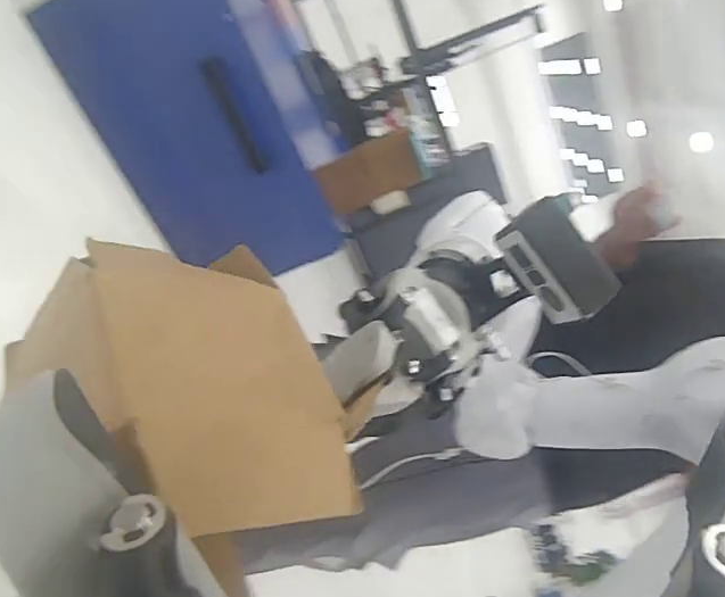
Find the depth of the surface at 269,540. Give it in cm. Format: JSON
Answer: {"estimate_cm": 96.4}
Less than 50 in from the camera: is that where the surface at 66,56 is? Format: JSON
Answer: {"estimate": true}
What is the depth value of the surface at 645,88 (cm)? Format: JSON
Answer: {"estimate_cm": 653.4}
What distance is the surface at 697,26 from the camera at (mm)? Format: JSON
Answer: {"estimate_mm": 5544}
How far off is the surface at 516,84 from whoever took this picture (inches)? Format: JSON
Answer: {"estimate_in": 241.3}
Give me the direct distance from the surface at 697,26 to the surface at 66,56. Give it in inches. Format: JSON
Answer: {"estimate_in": 262.2}
